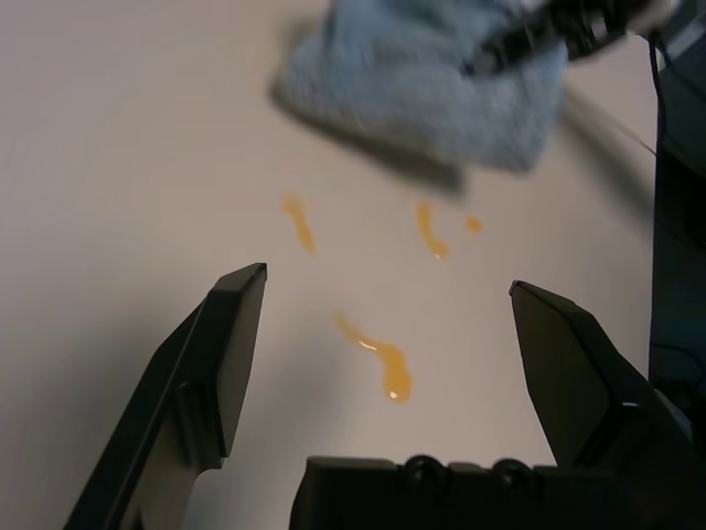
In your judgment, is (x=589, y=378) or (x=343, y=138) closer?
(x=589, y=378)

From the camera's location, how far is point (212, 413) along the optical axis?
79 millimetres

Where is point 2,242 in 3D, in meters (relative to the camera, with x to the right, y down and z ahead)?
(-0.154, -0.011, 0.189)

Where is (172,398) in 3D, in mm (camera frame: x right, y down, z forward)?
(-30, 22, 72)

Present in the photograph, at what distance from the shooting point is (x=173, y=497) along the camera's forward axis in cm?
7.3

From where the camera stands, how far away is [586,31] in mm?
252

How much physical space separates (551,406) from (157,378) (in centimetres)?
8.2

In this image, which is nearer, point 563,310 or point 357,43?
point 563,310

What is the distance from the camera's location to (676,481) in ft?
0.224

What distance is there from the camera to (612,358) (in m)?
0.085

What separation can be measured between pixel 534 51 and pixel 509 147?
0.054 meters

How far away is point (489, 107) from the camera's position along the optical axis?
0.254 m

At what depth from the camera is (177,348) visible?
0.269 ft

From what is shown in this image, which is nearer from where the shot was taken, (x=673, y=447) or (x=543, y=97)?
(x=673, y=447)

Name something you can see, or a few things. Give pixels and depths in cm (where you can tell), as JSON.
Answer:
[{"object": "rag", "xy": [419, 89], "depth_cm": 25.1}, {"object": "water", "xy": [396, 377]}]

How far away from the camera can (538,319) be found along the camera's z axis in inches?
4.19

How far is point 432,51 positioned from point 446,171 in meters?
0.082

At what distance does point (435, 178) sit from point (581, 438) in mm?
235
